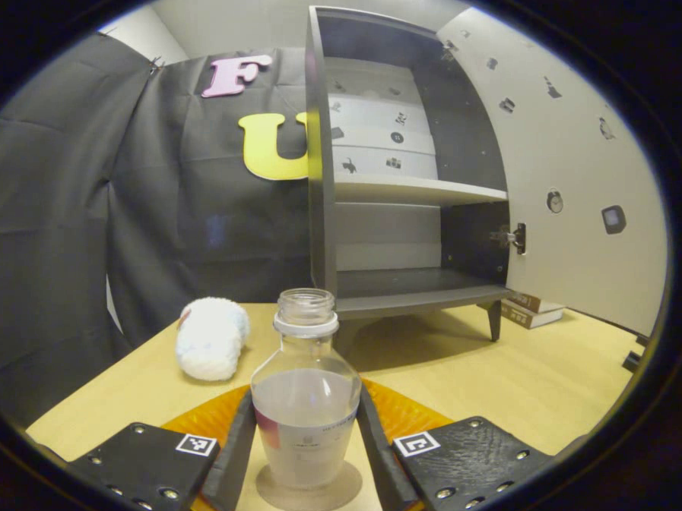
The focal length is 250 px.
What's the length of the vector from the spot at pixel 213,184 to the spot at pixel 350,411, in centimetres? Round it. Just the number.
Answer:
81
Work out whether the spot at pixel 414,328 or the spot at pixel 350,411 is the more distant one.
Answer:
spot at pixel 414,328
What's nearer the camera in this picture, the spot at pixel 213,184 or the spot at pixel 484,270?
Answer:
spot at pixel 484,270
